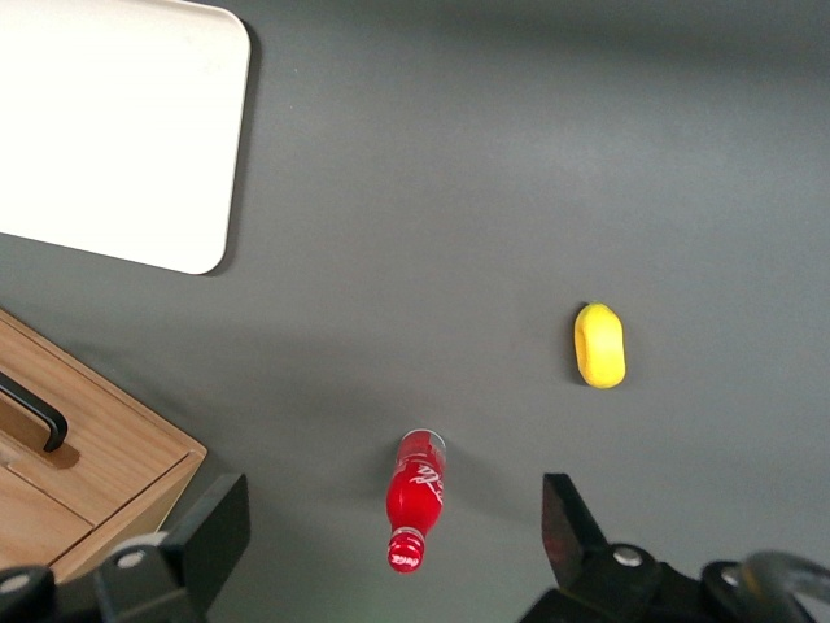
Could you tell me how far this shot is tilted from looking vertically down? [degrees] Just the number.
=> 11
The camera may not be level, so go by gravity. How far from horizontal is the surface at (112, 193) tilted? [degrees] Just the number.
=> 0
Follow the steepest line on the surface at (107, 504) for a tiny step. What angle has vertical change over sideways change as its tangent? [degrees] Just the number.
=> 90
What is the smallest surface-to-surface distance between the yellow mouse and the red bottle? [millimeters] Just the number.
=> 161
